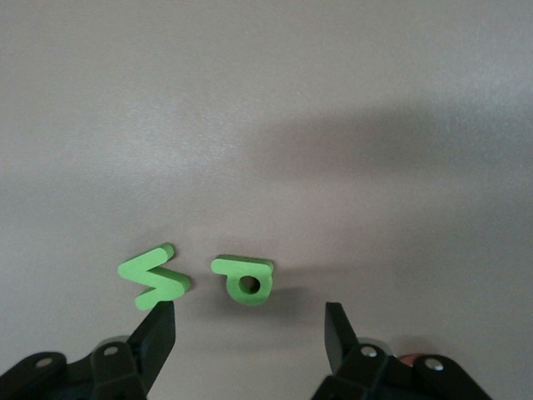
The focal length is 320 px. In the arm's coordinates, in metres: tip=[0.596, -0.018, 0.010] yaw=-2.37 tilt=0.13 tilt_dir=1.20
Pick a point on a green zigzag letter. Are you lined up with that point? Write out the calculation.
Green zigzag letter: pixel (154, 277)
Spot straight below the gripper: (254, 310)
Error right in the picture: about -0.054 m
Error up in the picture: about 0.020 m
Picture right, in the arm's axes = (cos(yaw), sin(yaw)) = (cos(-2.37), sin(-2.37)) = (-0.717, -0.697)
Picture up, in the arm's axes = (-sin(yaw), cos(yaw)) = (0.697, -0.717)
Move = error right * picture right + error up * picture up = -0.054 * (-0.717, -0.697) + 0.020 * (0.697, -0.717) = (0.053, 0.023) m
Target = tip + move = (0.596, -0.018) + (0.053, 0.023) = (0.649, 0.005) m
Distance to move = sqrt(0.053^2 + 0.023^2) = 0.058 m
Lined up (within 0.02 m)? 0.058 >= 0.02, so no
